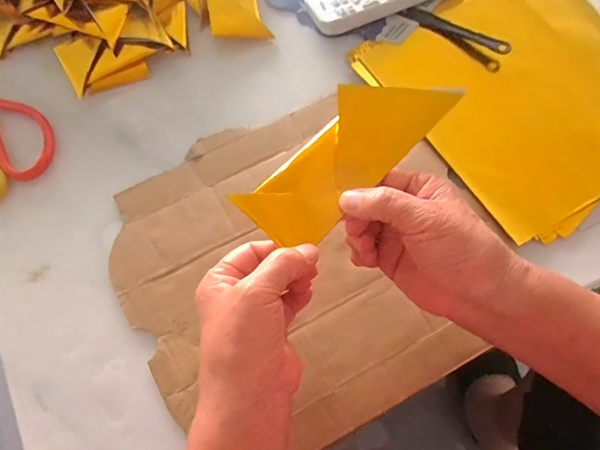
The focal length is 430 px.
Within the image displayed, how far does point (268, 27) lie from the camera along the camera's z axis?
475 mm

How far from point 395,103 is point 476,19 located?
0.278 metres

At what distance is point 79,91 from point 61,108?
2.4 centimetres

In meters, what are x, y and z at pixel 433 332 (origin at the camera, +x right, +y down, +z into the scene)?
(0.107, 0.089, 0.338)

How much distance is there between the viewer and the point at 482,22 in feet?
1.630

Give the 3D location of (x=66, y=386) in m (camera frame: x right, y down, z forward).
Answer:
(-0.186, 0.129, 0.322)

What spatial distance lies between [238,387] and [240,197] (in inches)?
4.70

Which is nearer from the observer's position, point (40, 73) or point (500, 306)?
point (500, 306)

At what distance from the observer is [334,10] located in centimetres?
45.4

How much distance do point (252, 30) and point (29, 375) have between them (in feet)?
1.267

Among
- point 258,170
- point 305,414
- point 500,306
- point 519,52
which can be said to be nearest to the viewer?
point 500,306

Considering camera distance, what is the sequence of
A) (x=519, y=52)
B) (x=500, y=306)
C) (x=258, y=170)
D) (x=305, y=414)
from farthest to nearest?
(x=519, y=52), (x=258, y=170), (x=305, y=414), (x=500, y=306)

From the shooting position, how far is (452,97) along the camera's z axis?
0.998 ft

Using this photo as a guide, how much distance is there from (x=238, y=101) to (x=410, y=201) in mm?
253

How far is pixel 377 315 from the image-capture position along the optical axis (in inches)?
13.60

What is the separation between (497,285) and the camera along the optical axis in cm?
25.3

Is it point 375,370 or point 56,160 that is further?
point 56,160

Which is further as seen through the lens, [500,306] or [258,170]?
[258,170]

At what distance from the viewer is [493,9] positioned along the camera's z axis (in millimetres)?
486

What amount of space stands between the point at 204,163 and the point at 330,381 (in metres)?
0.229

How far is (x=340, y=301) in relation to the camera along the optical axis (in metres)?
0.354

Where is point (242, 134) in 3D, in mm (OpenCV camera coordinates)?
(-56, -84, 421)

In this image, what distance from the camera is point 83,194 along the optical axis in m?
0.398
